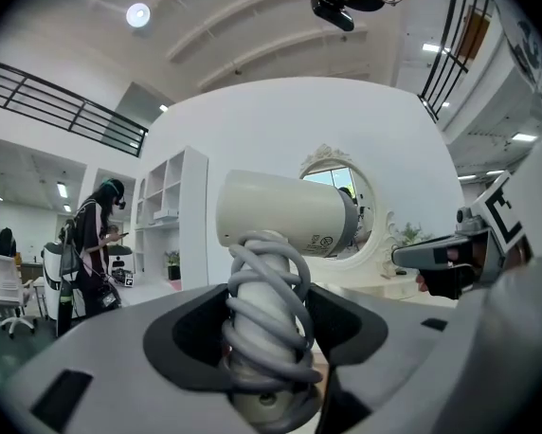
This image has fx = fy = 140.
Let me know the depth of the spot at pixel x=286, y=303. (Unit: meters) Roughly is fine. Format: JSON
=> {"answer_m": 0.09}
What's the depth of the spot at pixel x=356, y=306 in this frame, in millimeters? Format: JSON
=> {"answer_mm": 67}
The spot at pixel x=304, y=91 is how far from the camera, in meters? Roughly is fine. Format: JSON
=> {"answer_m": 0.95}
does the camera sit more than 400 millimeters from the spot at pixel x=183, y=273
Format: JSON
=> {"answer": true}
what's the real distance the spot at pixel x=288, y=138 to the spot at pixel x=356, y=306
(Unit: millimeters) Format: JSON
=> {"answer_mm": 1062}
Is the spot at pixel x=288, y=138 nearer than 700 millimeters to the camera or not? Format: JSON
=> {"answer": false}
